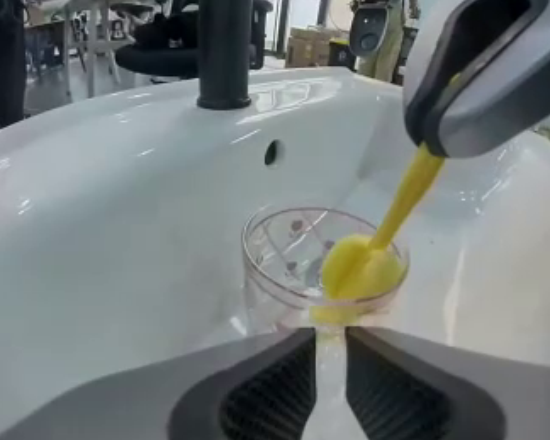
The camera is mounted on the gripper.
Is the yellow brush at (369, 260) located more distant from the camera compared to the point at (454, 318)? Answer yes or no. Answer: No
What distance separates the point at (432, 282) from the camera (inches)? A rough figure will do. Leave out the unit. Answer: 9
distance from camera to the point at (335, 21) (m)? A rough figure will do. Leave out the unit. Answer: 3.15
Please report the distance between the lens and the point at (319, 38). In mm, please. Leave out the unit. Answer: 2810
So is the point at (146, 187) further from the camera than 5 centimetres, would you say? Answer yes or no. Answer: Yes
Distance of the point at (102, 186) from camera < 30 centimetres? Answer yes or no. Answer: Yes
